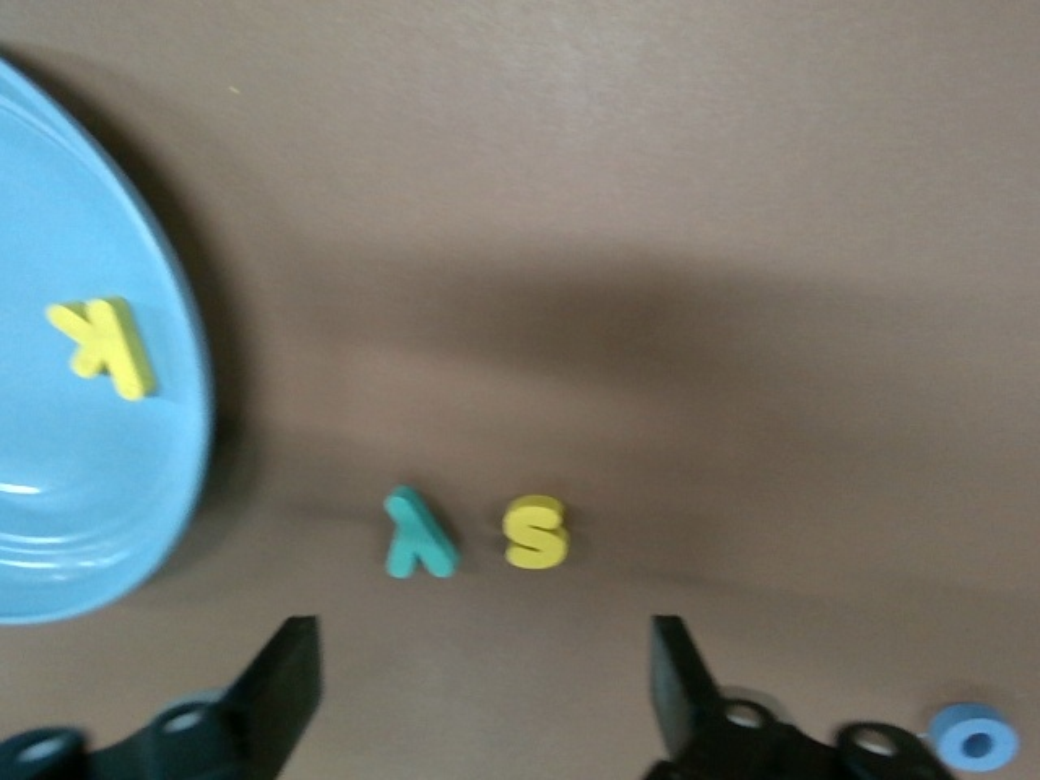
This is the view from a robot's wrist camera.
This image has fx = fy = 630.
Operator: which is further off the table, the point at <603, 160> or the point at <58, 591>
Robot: point at <58, 591>
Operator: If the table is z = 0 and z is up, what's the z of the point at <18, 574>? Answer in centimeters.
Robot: 1.8
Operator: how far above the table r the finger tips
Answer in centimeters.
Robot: 5.7
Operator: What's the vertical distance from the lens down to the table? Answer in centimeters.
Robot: 19.0
